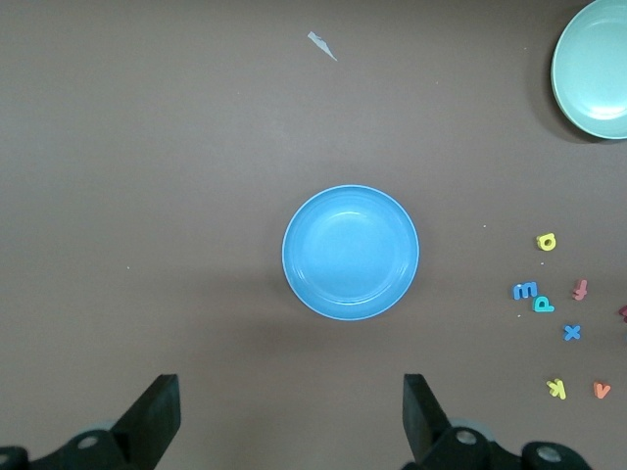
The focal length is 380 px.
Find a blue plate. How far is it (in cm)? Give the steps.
Position in the image: (351, 250)
Edges: (282, 252), (418, 252)
Apparent span = 418 − 282 = 136 px
True span ≈ 19.7 cm
Depth = focal length × true span / apparent span = 380 × 19.7 / 136 = 55.0 cm
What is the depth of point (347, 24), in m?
0.531
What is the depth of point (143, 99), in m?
0.534
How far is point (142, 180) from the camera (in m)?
0.548
